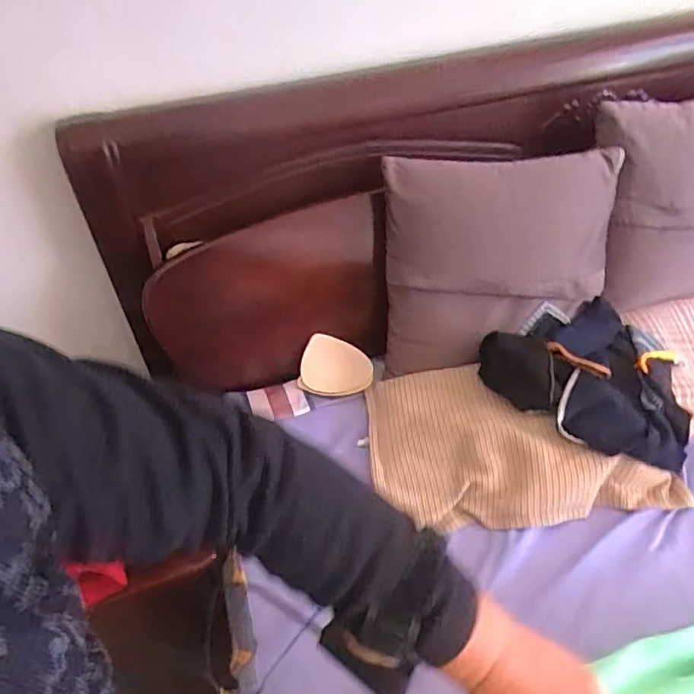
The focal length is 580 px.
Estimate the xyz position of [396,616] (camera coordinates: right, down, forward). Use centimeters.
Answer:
(3.2, 17.6, 37.7)

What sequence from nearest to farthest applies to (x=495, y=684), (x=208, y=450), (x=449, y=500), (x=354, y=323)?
(x=208, y=450) < (x=495, y=684) < (x=449, y=500) < (x=354, y=323)

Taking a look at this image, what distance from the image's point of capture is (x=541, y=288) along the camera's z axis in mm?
1058

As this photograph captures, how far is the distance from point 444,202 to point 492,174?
97 millimetres

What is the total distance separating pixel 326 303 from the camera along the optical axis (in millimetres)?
1459

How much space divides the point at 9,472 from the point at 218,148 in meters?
1.018

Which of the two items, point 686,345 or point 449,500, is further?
point 686,345

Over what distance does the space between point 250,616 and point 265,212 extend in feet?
2.251

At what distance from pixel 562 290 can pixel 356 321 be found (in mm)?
538

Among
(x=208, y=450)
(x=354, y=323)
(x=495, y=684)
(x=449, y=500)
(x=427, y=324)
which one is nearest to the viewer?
(x=208, y=450)

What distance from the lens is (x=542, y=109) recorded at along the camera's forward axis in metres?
1.164

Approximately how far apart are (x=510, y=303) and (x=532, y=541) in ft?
1.329

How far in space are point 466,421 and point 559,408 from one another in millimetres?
147

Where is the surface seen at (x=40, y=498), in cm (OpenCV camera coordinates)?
(-13.4, 6.6, 25.3)

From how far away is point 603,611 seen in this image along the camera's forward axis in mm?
774

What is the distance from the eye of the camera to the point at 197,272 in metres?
1.536

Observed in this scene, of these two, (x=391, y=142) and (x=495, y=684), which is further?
(x=391, y=142)

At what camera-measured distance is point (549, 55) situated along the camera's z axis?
1.111 meters

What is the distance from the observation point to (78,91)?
3.562 ft

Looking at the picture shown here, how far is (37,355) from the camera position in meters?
0.287

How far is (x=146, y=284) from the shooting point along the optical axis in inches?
40.54

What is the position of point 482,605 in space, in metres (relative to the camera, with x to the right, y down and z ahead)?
(0.092, 0.177, 0.396)
